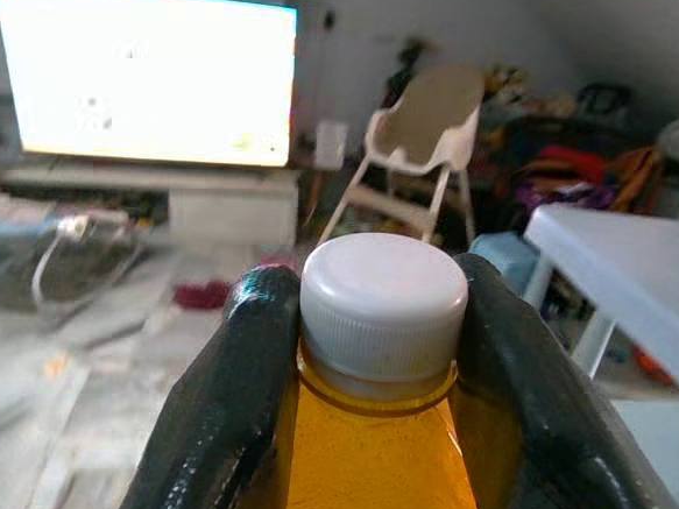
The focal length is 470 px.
How far from the camera would you say the ribbed white cap near column 383, row 305 is? Answer in a sentence.
Answer: In camera coordinates, the ribbed white cap near column 383, row 305 has a depth of 6.9 cm.
4 cm: is the surface at column 533, row 325 farther than that from the camera? (Y/N)
Answer: Y
Tell me the distance between the surface at column 582, row 246 and the ribbed white cap near column 383, row 305. Answer in a sentence.
Answer: The distance of the surface at column 582, row 246 from the ribbed white cap near column 383, row 305 is about 53.2 cm.
farther from camera: the surface at column 582, row 246 or the surface at column 34, row 483? Answer in a sentence.
Answer: Comparing the surface at column 34, row 483 and the surface at column 582, row 246, the more distant object is the surface at column 34, row 483.
Where along the depth axis is the surface at column 331, row 336, counting from the camera? Answer in a sentence.
Answer: The surface at column 331, row 336 lies at roughly 7.2 cm from the camera.
Is the separation between the surface at column 404, row 291 and the camera under 4 cm? (Y/N)
Answer: N
